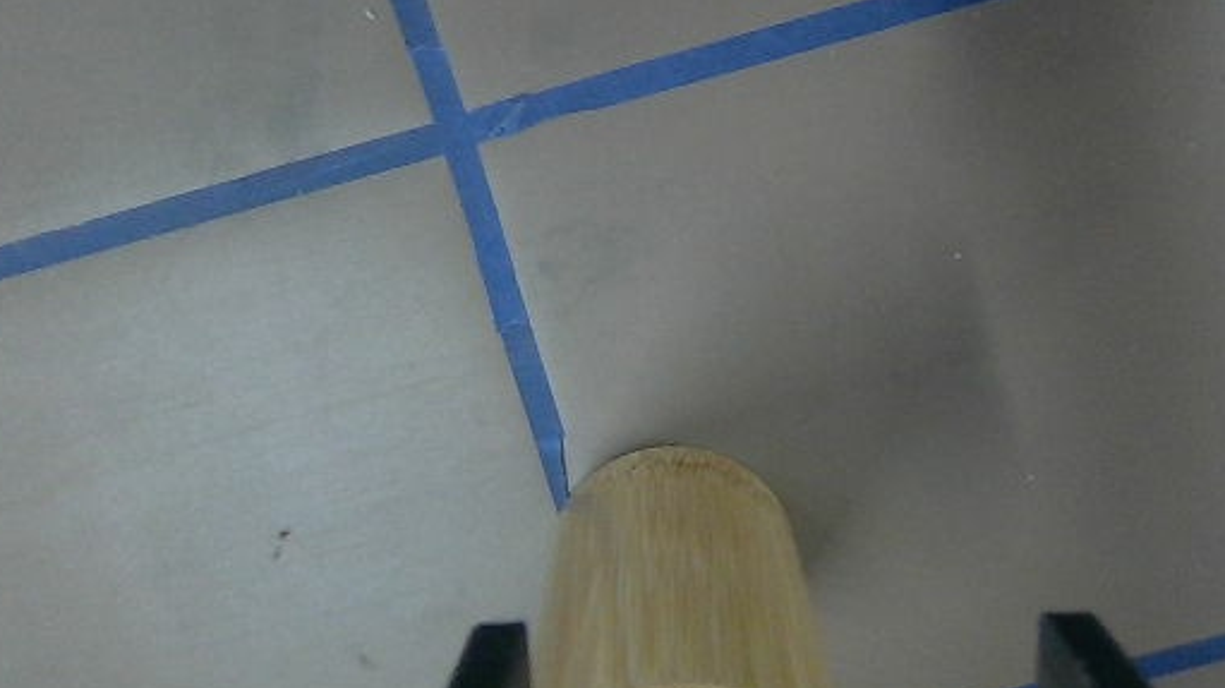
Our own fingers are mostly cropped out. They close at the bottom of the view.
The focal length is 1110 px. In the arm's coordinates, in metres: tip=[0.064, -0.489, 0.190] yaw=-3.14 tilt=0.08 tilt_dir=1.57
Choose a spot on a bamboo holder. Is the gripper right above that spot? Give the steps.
Bamboo holder: at (682, 610)
Spot straight below the gripper: (738, 338)
Error right in the picture ≈ -0.017 m
Error up in the picture ≈ -0.043 m
Picture right, in the arm's axes = (cos(yaw), sin(yaw)) = (cos(-3.14), sin(-3.14)) = (-1.000, -0.002)
Picture up, in the arm's axes = (-sin(yaw), cos(yaw)) = (0.002, -1.000)
Move = error right × picture right + error up × picture up = -0.017 × (-1.000, -0.002) + (-0.043) × (0.002, -1.000) = (0.017, 0.043) m
New position = tip + move = (0.064, -0.489) + (0.017, 0.043) = (0.081, -0.446) m
Distance to move = √(0.017² + 0.043²) = 0.046 m
Lined up (within 0.02 m)? 0.046 ≥ 0.02, so no
